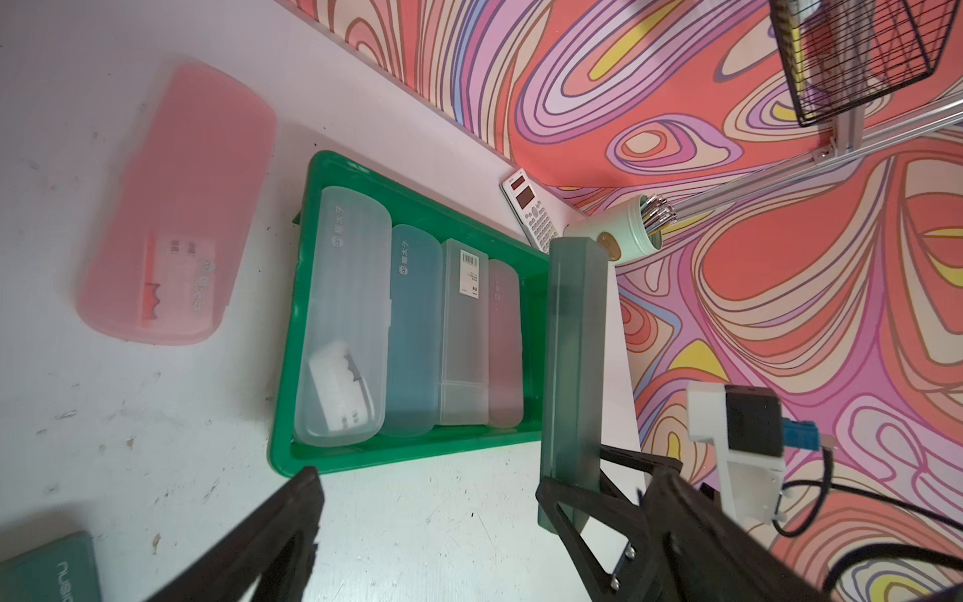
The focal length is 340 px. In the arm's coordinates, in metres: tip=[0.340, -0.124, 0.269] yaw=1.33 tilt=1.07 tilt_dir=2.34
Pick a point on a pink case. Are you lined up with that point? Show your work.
Pink case: at (155, 293)
Spot straight below the gripper: (278, 457)
Offset right in the picture ~ -0.085 m
Offset up in the picture ~ 0.098 m
Picture right, in the arm's axes = (cos(yaw), sin(yaw)) = (cos(1.33), sin(1.33)) = (0.238, 0.971)
Picture up, in the arm's axes = (-sin(yaw), cos(yaw)) = (-0.971, 0.238)
Move = offset right * picture right + offset up * picture up = -0.085 * (0.238, 0.971) + 0.098 * (-0.971, 0.238) = (-0.115, -0.059) m
New position = tip + move = (0.340, -0.124) + (-0.115, -0.059) = (0.225, -0.183) m
Distance to move = sqrt((-0.115)**2 + (-0.059)**2) = 0.129 m
Lined up (within 0.02 m)? 0.129 >= 0.02, so no
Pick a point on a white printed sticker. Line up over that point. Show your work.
White printed sticker: at (469, 260)
Spot straight below the gripper: (278, 457)
Offset right in the picture ~ 0.190 m
Offset up in the picture ~ 0.213 m
Picture right, in the arm's axes = (cos(yaw), sin(yaw)) = (cos(1.33), sin(1.33)) = (0.238, 0.971)
Picture up, in the arm's axes = (-sin(yaw), cos(yaw)) = (-0.971, 0.238)
Move = offset right * picture right + offset up * picture up = 0.190 * (0.238, 0.971) + 0.213 * (-0.971, 0.238) = (-0.162, 0.235) m
New position = tip + move = (0.340, -0.124) + (-0.162, 0.235) = (0.178, 0.111) m
Distance to move = sqrt((-0.162)**2 + 0.235**2) = 0.285 m
Lined up already (within 0.02 m)? 0.285 >= 0.02, so no
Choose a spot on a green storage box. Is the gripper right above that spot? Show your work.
Green storage box: at (413, 209)
Spot straight below the gripper: (278, 457)
Offset right in the picture ~ 0.088 m
Offset up in the picture ~ 0.228 m
Picture right, in the arm's axes = (cos(yaw), sin(yaw)) = (cos(1.33), sin(1.33)) = (0.238, 0.971)
Picture up, in the arm's axes = (-sin(yaw), cos(yaw)) = (-0.971, 0.238)
Move = offset right * picture right + offset up * picture up = 0.088 * (0.238, 0.971) + 0.228 * (-0.971, 0.238) = (-0.200, 0.140) m
New position = tip + move = (0.340, -0.124) + (-0.200, 0.140) = (0.140, 0.016) m
Distance to move = sqrt((-0.200)**2 + 0.140**2) = 0.244 m
Lined up (within 0.02 m)? 0.244 >= 0.02, so no
